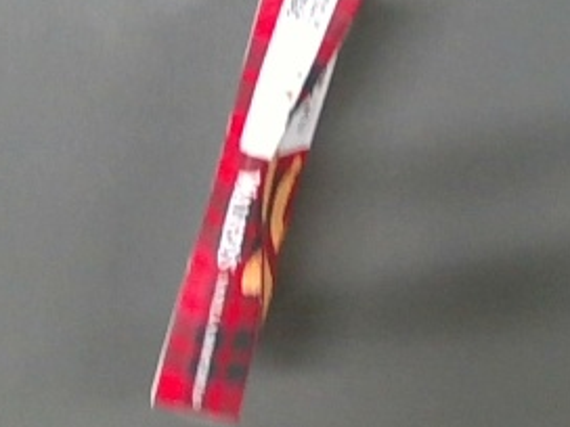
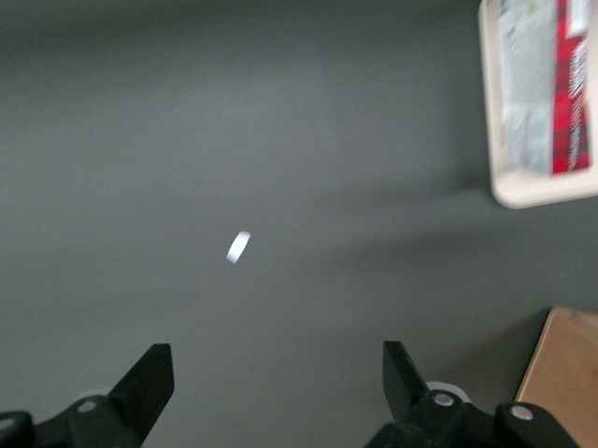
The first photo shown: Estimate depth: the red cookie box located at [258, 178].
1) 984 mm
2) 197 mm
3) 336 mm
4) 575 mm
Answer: 3
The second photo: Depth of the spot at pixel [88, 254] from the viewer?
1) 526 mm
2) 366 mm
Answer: 1
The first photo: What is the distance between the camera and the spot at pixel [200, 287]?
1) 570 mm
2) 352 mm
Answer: 2
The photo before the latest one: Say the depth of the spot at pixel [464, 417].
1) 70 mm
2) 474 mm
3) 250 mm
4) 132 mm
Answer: 2
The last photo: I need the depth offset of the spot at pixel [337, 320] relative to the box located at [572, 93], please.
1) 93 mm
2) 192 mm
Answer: 2
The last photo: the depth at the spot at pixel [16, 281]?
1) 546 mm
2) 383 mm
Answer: 1
